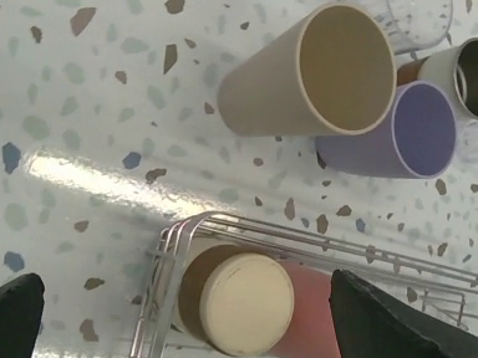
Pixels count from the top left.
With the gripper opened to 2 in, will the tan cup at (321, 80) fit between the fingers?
No.
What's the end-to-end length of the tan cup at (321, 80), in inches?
Roughly 4.7 in.
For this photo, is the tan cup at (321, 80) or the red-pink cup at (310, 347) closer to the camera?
The red-pink cup.
